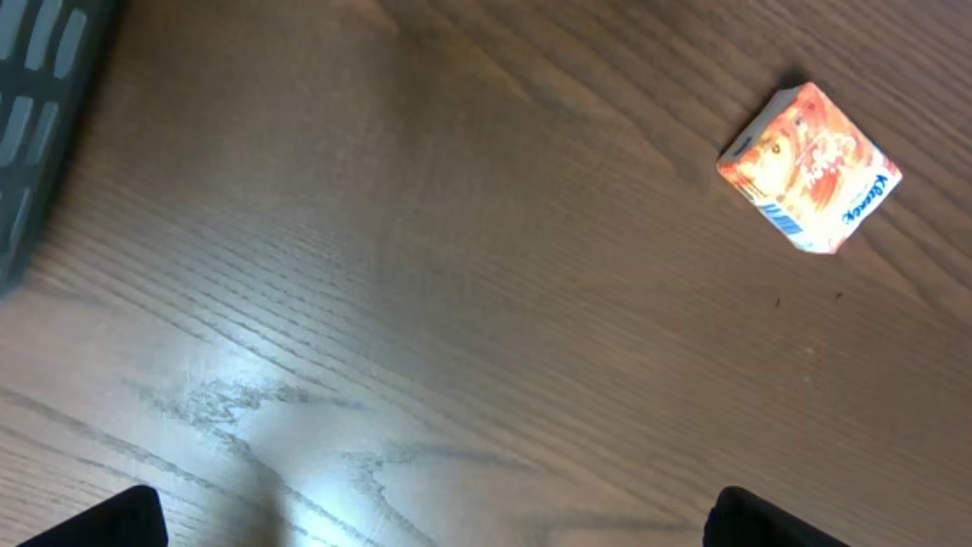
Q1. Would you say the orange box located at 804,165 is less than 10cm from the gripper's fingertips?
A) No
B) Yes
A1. A

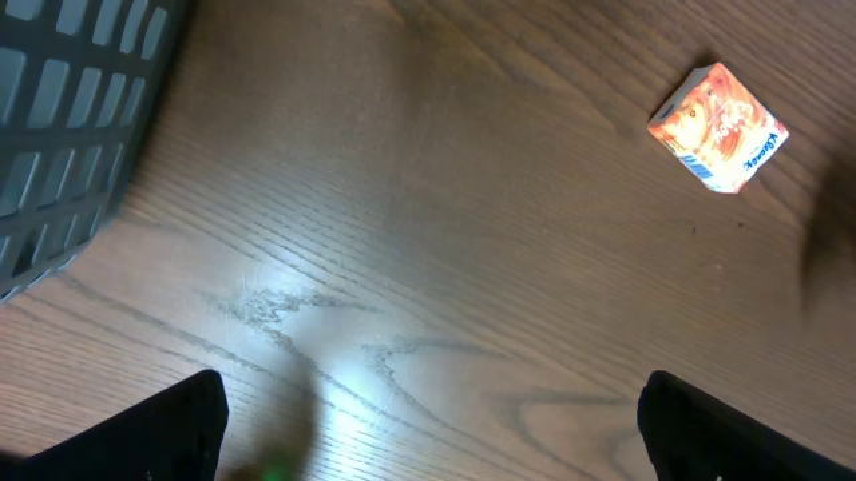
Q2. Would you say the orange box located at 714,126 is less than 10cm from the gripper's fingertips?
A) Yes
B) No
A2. B

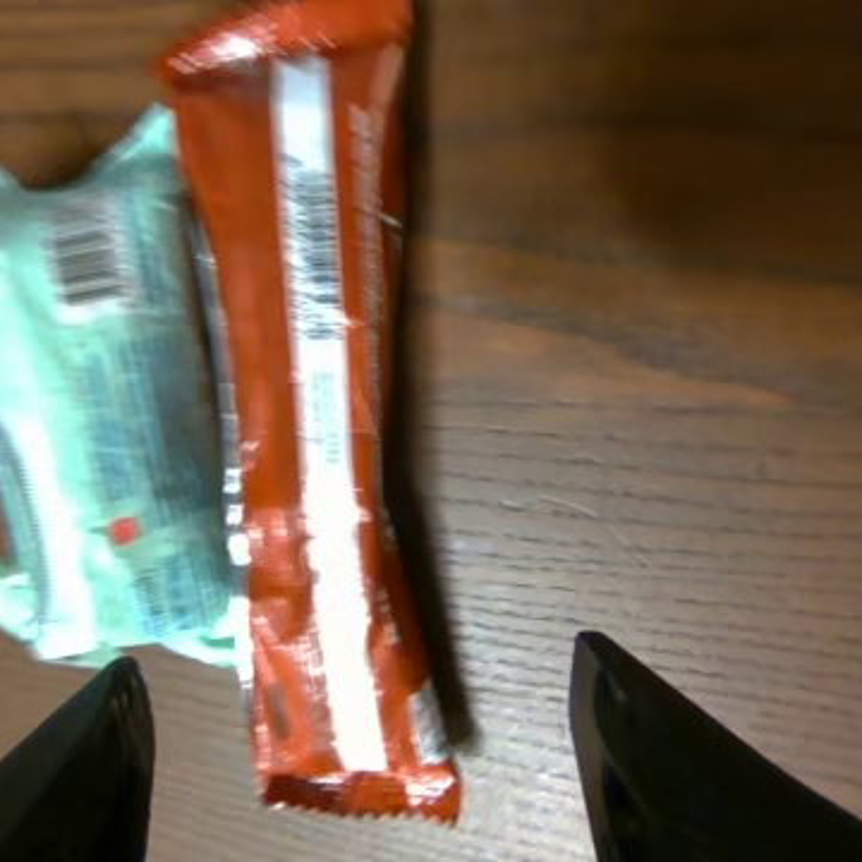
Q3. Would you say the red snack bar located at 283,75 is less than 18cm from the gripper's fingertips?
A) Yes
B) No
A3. A

